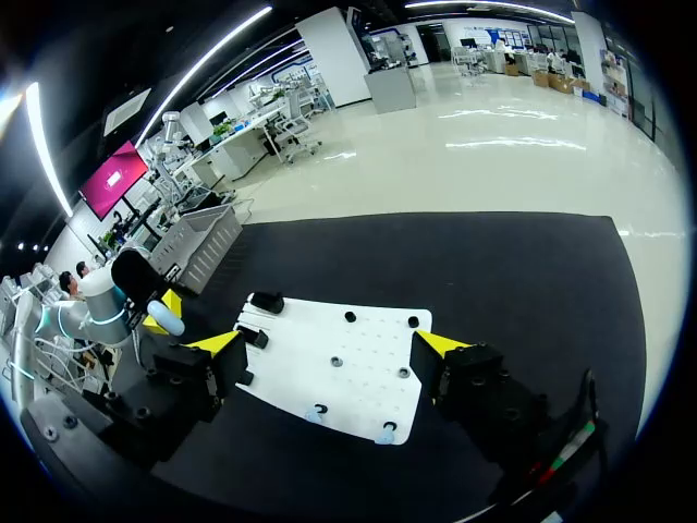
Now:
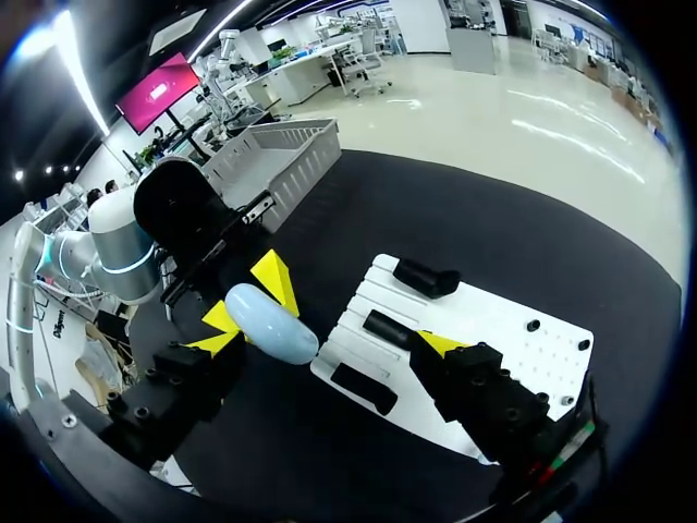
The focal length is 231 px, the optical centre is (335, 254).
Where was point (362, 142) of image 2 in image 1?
[294, 209]
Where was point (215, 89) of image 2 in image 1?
[163, 172]
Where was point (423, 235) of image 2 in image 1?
[279, 275]
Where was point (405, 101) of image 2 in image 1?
[335, 157]
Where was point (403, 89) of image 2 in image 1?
[333, 146]
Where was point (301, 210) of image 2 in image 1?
[215, 276]
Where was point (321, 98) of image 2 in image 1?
[261, 169]
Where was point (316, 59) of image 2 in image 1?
[251, 131]
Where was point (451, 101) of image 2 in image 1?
[375, 147]
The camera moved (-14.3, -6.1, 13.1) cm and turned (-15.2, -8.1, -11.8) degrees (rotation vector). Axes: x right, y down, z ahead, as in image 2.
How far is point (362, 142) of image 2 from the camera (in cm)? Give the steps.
Same point in image 1: (294, 209)
Lens distortion: too large to triangulate
Estimated depth ~ 184.8 cm
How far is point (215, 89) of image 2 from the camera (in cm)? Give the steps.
Same point in image 1: (163, 172)
Lens distortion: too large to triangulate
Estimated depth ~ 185.1 cm
